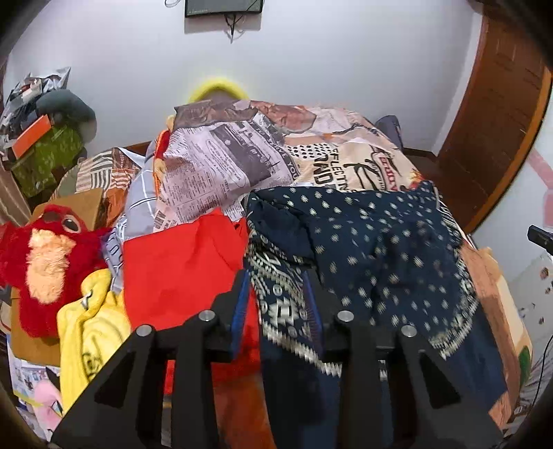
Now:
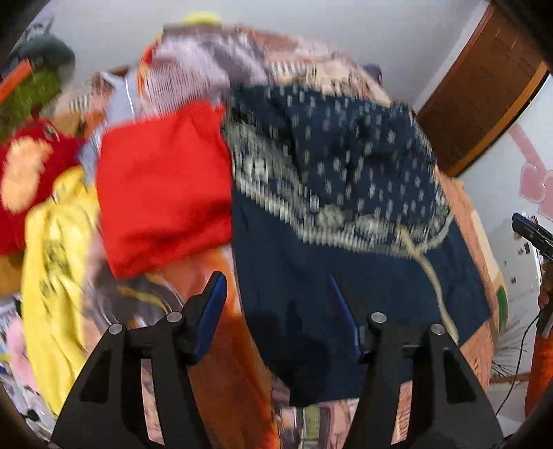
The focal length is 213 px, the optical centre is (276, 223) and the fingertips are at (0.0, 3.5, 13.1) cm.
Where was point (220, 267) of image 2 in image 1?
[251, 393]
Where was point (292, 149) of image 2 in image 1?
[317, 278]
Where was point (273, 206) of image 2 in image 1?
[299, 352]
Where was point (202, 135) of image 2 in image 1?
[225, 261]
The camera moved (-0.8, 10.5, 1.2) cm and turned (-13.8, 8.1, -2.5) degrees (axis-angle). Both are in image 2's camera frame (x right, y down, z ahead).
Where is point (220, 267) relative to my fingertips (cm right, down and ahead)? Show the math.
In image 1: (251, 393)
Lens distortion: too large to triangulate
Depth ≈ 22.8 cm
Right of the camera ≈ -6.3 cm
Down from the camera ≈ 4.9 cm
From the fingertips = (right, down, depth) − fingertips = (-6.3, 4.9, 22.8) − (0.0, 3.5, 13.1) = (-6.3, 1.4, 9.7) cm
Between the fingers? no
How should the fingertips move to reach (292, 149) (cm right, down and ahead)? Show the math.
In image 1: (317, 278)
Lens distortion: too large to triangulate
Depth ≈ 26.9 cm
Right of the camera ≈ 2.0 cm
Down from the camera ≈ -9.8 cm
From the fingertips = (right, down, depth) − fingertips = (2.0, -9.8, 26.9) − (0.0, 3.5, 13.1) = (2.0, -13.3, 13.8) cm
Between the fingers? no
